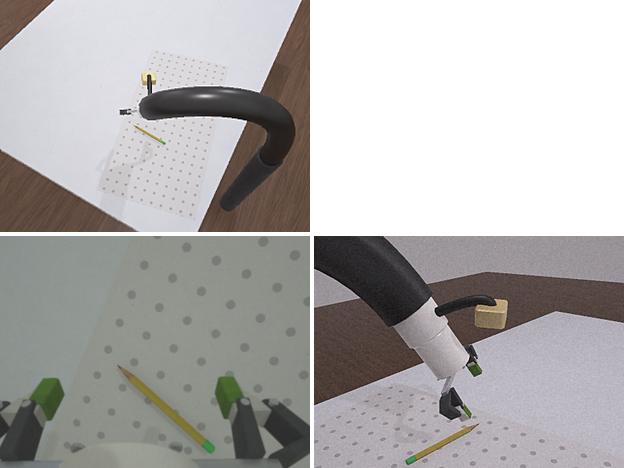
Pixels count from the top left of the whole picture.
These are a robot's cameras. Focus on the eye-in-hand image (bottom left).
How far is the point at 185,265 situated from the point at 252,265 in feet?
0.21

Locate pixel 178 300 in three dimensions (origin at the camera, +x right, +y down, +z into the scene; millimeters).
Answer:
(24, -54, 201)

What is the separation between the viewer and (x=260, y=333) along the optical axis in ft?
0.64

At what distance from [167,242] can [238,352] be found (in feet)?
0.44

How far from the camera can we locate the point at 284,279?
0.19 metres

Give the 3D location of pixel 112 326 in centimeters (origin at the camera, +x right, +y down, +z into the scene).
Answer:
(-4.6, -2.9, 21.1)

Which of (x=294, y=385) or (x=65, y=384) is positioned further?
(x=65, y=384)

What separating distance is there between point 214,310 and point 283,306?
0.220ft

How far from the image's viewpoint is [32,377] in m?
0.23

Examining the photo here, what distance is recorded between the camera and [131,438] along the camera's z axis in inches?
8.80

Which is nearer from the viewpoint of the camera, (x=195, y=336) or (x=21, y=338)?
(x=195, y=336)

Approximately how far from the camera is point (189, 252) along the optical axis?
195 mm

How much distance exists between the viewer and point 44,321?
220 millimetres

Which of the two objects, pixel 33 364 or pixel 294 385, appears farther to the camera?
pixel 33 364

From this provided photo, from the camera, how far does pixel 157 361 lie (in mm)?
210

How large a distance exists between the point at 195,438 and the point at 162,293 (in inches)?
6.23

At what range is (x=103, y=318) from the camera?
21.2cm
